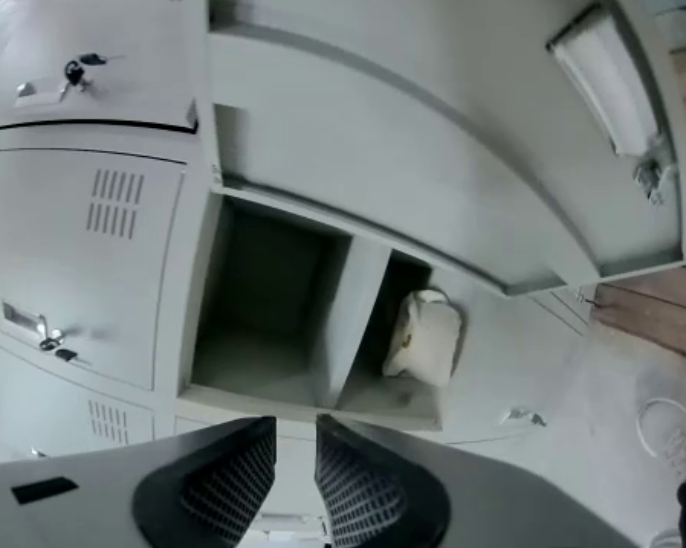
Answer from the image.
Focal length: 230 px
### Could you tell me how far apart the open door at (448, 142) and the white bag at (425, 338) really are? Report lengths in centimeters. Number only.
34.8

### When you look at this picture and think about how far things are from the camera, which would you say is nearer, the open door at (448, 142) or the spot at pixel (306, 400)?
open door at (448, 142)

### How far off is the spot at pixel (359, 243) from whoever took this picture? Report lengths in centimeters. Number only.
37.7

